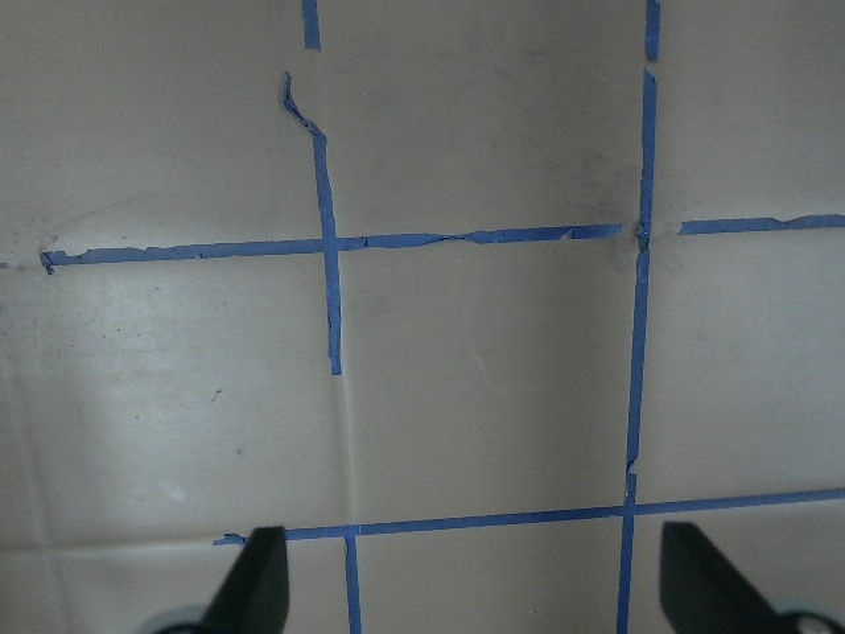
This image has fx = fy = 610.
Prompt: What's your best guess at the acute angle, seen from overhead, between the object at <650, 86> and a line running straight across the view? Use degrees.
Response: Approx. 87 deg

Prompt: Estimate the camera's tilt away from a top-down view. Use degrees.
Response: Approx. 15 deg

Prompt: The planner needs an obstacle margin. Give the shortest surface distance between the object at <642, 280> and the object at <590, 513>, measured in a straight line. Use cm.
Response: Approx. 3.7 cm

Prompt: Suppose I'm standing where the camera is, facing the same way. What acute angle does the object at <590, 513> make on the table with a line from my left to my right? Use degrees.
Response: Approx. 2 deg

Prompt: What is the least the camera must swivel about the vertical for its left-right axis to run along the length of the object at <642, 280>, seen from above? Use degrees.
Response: Approx. 88 deg

